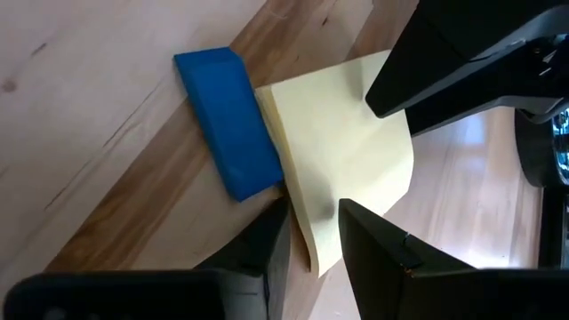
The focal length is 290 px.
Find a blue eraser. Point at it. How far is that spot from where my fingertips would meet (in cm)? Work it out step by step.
Where the fingertips would meet: at (317, 210), depth ~ 10.9 cm
Blue eraser: at (212, 68), depth ~ 8.5 cm
Forward = object depth - fingertip depth = 8.5 - 10.9 = -2.4 cm
Right of the fingertips ~ -3.3 cm
Down from the fingertips ~ -4.6 cm
Total distance = sqrt(forward**2 + right**2 + down**2) = sqrt((-2.4)**2 + (-3.3)**2 + (-4.6)**2) = 6.1 cm
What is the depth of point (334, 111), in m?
0.116
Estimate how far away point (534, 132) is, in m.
0.290
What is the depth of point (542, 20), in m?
0.079
